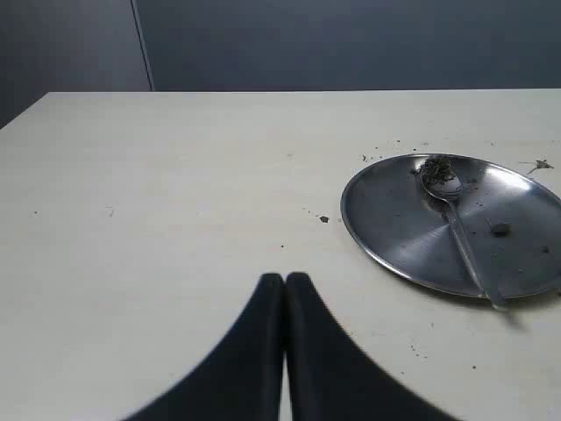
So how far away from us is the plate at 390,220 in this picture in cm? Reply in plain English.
About 39.9cm.
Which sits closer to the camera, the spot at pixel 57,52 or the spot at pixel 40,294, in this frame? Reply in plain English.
The spot at pixel 40,294 is nearer.
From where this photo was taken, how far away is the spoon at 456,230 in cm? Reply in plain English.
Roughly 38.3cm from the viewpoint.
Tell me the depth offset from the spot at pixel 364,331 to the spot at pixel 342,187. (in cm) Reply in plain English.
Roughly 14.8cm farther from the camera.
